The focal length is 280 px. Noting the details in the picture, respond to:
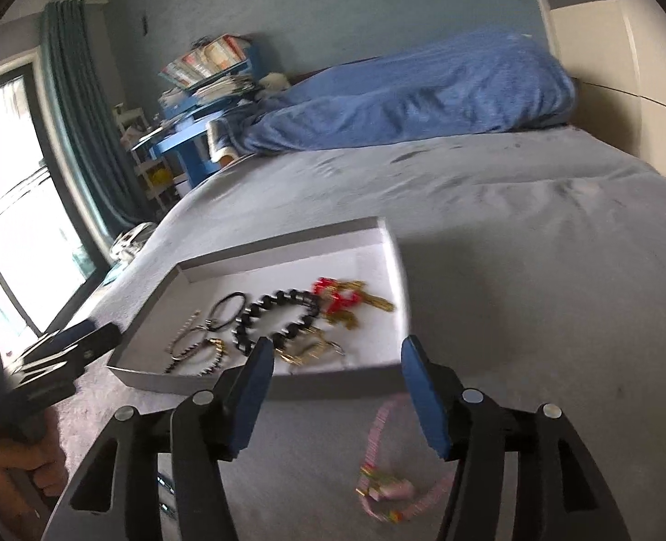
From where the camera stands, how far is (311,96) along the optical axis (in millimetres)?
1063

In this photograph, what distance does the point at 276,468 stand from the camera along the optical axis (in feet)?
0.476

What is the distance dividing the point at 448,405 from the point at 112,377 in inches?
14.37

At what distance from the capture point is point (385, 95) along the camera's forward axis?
81.4 cm

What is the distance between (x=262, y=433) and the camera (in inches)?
6.62

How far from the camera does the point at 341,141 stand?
35.21 inches

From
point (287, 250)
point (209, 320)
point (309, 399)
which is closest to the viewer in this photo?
point (309, 399)

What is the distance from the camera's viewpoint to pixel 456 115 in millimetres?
739

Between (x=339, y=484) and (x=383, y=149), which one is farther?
(x=383, y=149)

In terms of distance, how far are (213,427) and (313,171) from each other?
0.668 metres

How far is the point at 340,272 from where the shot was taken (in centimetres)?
29.5

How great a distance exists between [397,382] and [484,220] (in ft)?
0.810

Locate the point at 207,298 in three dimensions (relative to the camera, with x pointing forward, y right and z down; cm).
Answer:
(32.8, -15.7, 3.5)

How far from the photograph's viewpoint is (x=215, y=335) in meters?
0.267

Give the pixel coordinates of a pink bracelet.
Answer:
[384, 468]

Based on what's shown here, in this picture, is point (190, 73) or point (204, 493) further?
point (190, 73)

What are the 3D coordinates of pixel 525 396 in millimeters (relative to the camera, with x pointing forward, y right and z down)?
(135, 122, 80)
